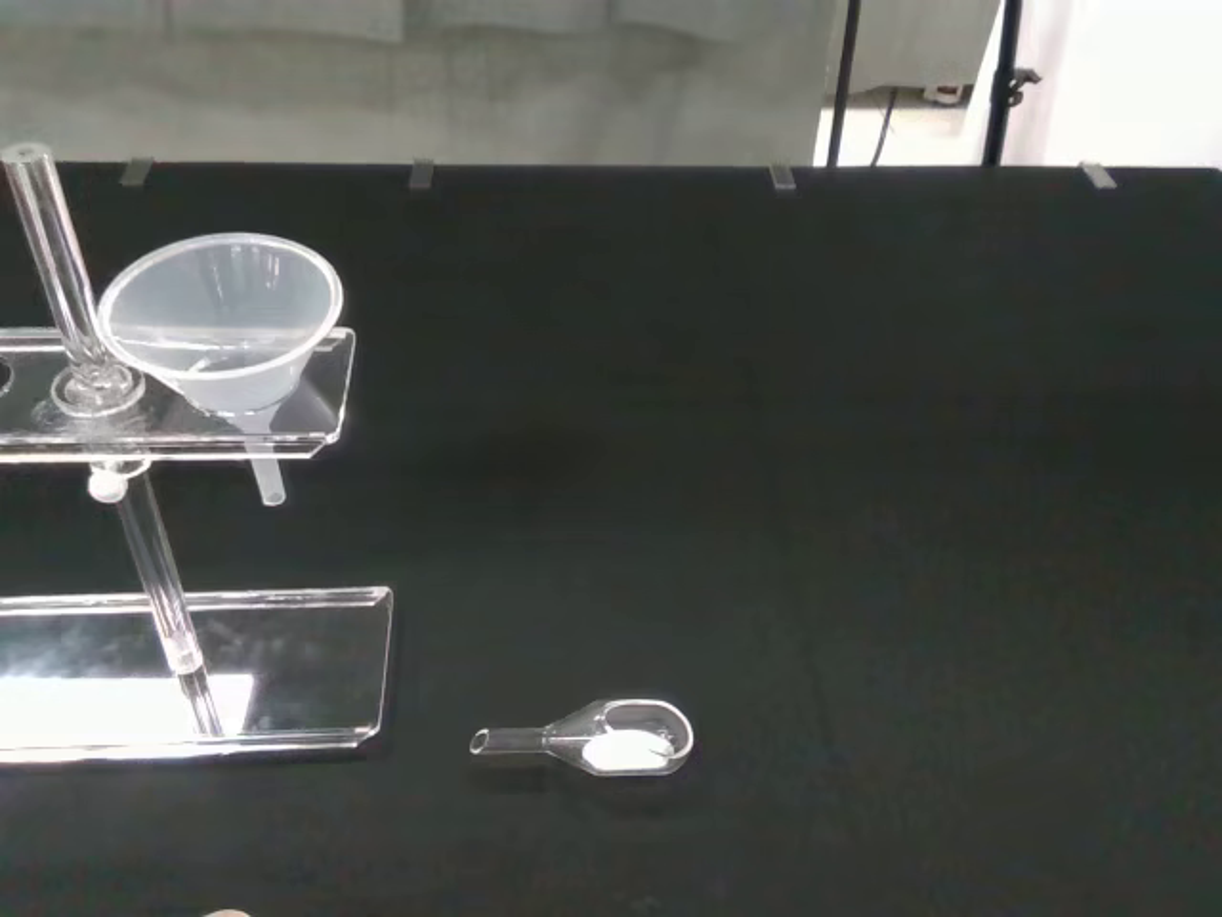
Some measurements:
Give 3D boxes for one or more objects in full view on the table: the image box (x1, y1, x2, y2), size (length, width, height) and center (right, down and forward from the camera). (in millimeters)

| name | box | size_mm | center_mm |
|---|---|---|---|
| clear plastic scoop | [470, 699, 693, 776] | [105, 29, 18] | [-14, 135, 564] |

